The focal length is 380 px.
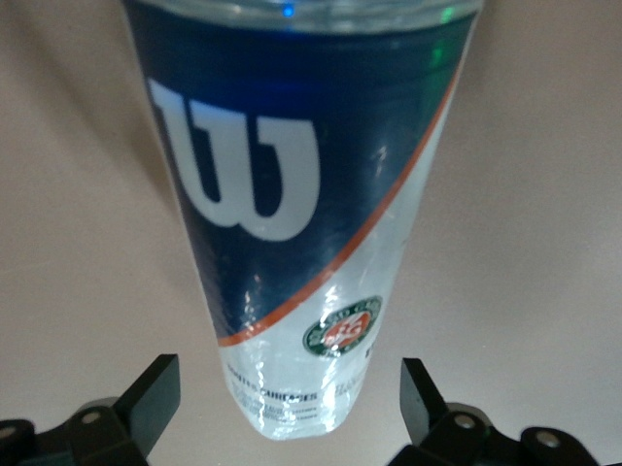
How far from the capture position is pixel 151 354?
25.2 centimetres

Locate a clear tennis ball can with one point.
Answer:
(292, 204)

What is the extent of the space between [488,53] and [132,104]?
12.7 cm

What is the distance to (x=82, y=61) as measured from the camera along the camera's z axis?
119mm

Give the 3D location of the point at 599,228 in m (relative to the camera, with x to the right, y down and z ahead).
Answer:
(0.160, -0.005, 0.210)

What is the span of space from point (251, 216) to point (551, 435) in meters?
0.094

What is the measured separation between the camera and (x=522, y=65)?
0.450 feet

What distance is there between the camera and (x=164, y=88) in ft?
0.222

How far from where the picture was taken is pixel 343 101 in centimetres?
6.2

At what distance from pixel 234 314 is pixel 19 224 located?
0.118 meters

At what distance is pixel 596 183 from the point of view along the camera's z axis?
0.604 feet

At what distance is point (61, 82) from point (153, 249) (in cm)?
8.3

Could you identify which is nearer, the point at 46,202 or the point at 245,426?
the point at 46,202

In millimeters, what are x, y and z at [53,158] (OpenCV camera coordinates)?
(-99, -30, 142)

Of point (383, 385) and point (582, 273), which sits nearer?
point (582, 273)

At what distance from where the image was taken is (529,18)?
126 mm

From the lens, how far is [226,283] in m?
0.103

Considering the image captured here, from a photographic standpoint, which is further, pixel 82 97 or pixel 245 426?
pixel 245 426
